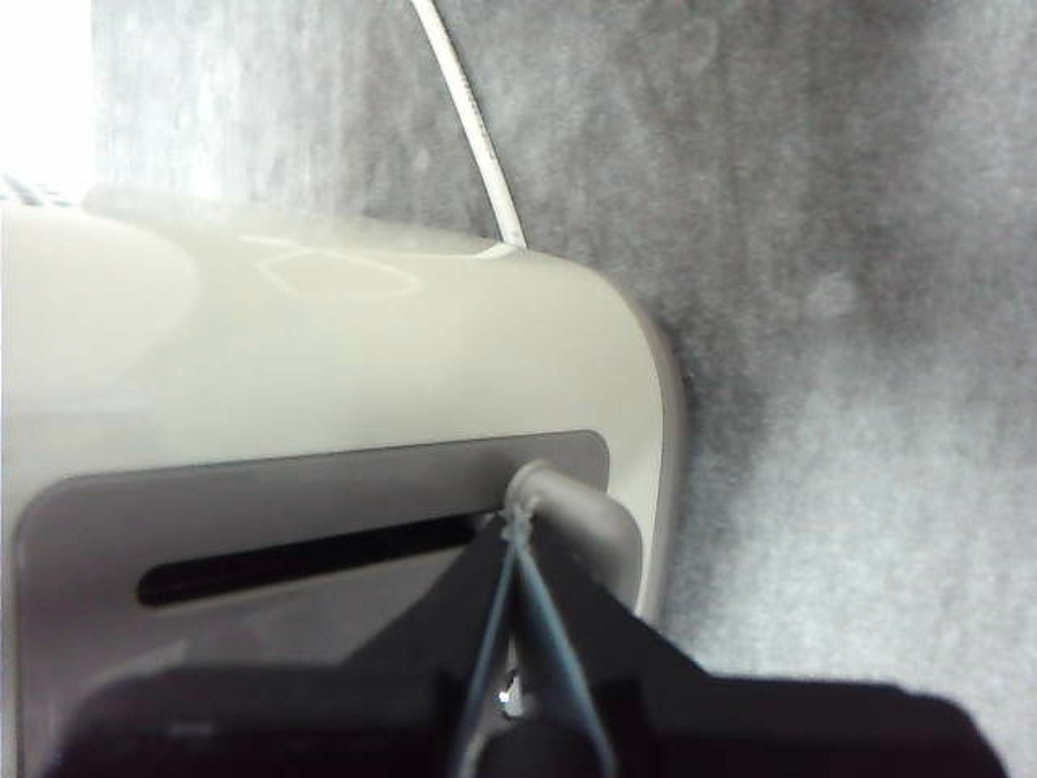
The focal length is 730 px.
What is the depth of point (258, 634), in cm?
11.8
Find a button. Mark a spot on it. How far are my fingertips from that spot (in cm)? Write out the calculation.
Where the fingertips would meet: at (530, 527), depth ≈ 13.4 cm
Button: at (571, 506), depth ≈ 13.6 cm
Forward = object depth − fingertip depth = 13.6 − 13.4 = 0.2 cm
Right of the fingertips ≈ 0.8 cm
Down from the fingertips ≈ -0.4 cm
Distance = √(forward² + right² + down²) = √(0.2² + 0.8² + (-0.4)²) = 0.9 cm
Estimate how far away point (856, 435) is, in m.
0.170
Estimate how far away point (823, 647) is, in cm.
17.8
